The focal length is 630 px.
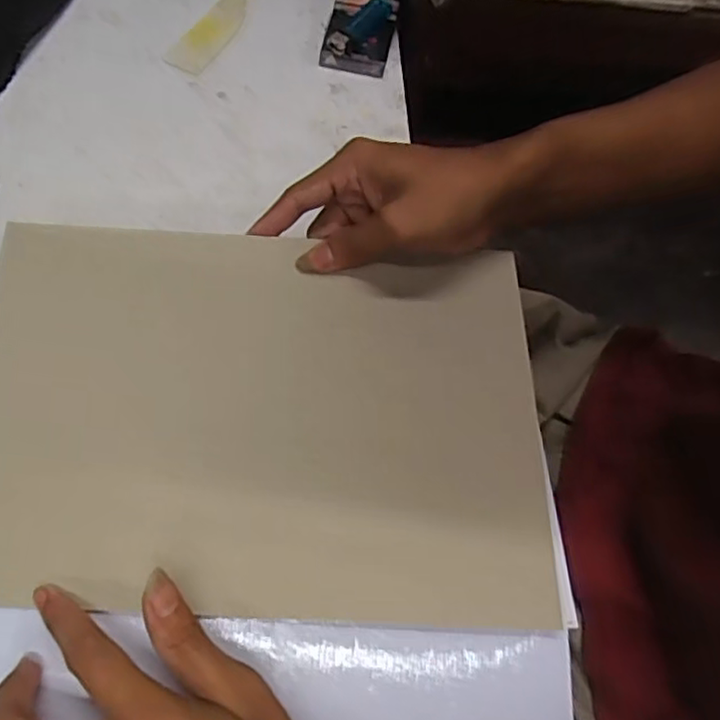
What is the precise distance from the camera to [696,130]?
0.390 meters

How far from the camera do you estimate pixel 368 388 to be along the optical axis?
356mm

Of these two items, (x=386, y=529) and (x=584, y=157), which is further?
(x=584, y=157)

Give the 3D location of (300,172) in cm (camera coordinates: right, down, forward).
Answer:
(-5.1, -15.5, 50.2)

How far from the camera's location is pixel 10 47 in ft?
1.758

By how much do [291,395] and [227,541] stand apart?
0.271 ft

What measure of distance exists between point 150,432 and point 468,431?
0.170 metres

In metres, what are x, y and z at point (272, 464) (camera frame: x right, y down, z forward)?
(-0.048, 0.054, 0.334)

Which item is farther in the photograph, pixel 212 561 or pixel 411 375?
pixel 411 375

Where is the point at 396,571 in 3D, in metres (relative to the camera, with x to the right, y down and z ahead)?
(0.015, 0.102, 0.324)

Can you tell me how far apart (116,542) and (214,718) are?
96 millimetres

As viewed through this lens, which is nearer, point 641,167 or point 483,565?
point 483,565

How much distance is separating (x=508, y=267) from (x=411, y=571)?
0.179 meters

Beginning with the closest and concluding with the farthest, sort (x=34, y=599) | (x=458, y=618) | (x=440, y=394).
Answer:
(x=34, y=599) → (x=458, y=618) → (x=440, y=394)

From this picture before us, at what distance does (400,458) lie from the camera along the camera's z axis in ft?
1.124

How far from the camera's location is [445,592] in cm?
32.6

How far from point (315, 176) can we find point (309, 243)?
0.041 m

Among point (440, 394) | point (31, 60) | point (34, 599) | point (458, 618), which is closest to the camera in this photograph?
point (34, 599)

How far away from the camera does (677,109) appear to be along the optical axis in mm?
392

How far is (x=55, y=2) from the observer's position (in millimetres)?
562

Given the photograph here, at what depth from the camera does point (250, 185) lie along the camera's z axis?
0.486 metres

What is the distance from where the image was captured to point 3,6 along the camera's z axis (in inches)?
21.80

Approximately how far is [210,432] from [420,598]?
0.435ft
